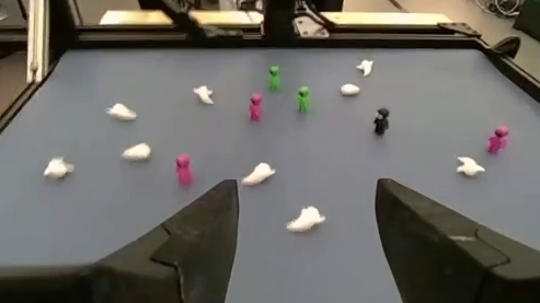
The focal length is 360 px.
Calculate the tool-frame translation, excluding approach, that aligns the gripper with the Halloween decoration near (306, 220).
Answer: 1.7 cm to the right, then 12.5 cm down.
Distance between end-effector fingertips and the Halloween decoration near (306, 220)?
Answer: 21.8 cm.
